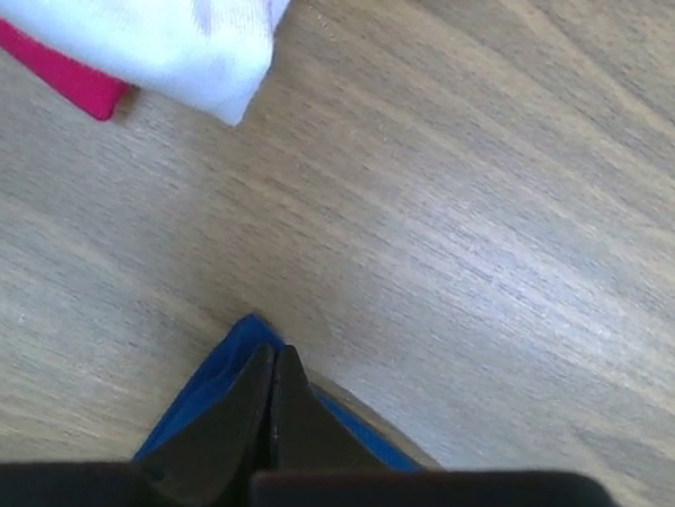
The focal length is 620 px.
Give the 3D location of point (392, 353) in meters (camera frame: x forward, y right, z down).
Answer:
(0.158, 0.014, 0.026)

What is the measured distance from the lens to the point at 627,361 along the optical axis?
16.7 cm

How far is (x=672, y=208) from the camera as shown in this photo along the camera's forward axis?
16.0 cm

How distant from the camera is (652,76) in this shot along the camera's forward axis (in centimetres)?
15.2

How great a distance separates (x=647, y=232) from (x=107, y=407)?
14.4 cm

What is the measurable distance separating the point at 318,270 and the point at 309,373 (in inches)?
1.07

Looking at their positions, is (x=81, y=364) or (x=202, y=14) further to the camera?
(x=81, y=364)

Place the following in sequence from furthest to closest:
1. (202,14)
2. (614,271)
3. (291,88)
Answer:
1. (614,271)
2. (291,88)
3. (202,14)

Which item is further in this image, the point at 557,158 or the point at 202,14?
the point at 557,158

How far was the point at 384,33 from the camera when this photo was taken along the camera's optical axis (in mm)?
141

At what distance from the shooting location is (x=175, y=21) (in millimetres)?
98

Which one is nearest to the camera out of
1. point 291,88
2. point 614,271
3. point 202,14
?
point 202,14

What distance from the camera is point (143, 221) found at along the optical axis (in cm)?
14.2

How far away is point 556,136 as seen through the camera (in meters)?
0.152

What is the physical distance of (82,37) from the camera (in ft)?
0.323

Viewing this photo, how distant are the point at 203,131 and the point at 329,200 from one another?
33 mm

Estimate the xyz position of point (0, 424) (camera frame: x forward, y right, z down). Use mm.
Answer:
(148, -85, 43)

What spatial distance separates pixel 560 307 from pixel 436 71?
2.67 inches

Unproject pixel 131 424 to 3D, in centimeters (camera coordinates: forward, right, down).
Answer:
(15.2, -5.3, 4.4)

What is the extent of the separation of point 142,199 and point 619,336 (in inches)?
4.99

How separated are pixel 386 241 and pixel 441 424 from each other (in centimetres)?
5.2

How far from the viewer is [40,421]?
5.87 inches
